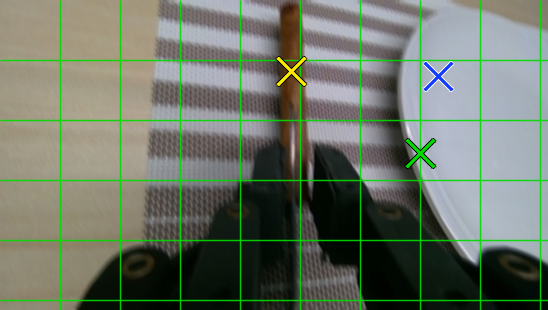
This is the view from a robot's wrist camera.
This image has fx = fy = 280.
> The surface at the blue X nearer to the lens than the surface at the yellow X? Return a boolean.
False
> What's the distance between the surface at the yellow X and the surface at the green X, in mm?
69 mm
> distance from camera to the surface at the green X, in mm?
127 mm
